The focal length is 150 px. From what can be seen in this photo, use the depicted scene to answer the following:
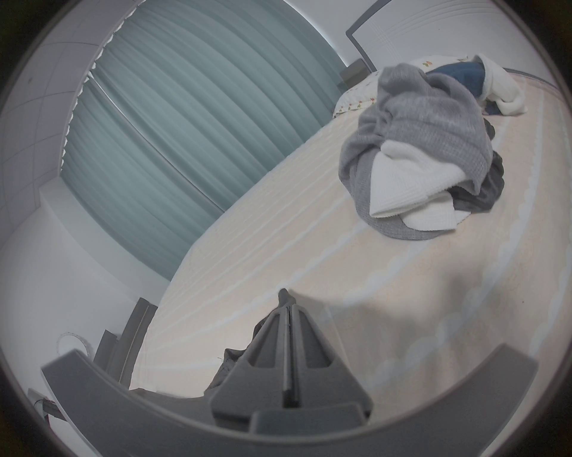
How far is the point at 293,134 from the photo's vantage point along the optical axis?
1.118 meters

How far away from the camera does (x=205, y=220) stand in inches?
57.43

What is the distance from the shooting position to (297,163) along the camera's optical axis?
62.8cm

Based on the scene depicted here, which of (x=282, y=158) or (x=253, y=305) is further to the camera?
(x=282, y=158)

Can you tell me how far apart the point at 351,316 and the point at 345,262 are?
66 millimetres

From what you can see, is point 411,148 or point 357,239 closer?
point 411,148

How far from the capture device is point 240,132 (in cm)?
107.9

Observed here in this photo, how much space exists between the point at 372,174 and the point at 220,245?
0.592 metres

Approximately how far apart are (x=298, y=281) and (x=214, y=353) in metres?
0.204

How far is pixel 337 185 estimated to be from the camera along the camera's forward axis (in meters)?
0.302

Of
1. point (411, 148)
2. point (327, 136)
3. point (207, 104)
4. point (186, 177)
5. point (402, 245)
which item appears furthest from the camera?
point (186, 177)

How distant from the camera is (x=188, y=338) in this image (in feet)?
0.977

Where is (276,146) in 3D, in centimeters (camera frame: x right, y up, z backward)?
(-7.5, 66.6, -115.3)

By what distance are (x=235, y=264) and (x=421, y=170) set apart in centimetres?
40.2

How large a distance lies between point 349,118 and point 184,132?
124.8 cm

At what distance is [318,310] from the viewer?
0.160m

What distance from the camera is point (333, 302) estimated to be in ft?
0.512

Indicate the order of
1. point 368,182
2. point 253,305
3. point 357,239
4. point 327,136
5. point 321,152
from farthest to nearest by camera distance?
point 327,136 > point 321,152 > point 253,305 > point 357,239 > point 368,182

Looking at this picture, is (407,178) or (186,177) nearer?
(407,178)

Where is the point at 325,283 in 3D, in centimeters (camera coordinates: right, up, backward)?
(4.9, -6.6, -18.0)

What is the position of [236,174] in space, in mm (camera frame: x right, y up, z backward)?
(-418, 468, -1247)

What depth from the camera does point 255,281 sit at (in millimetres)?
279

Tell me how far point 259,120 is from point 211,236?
938 mm
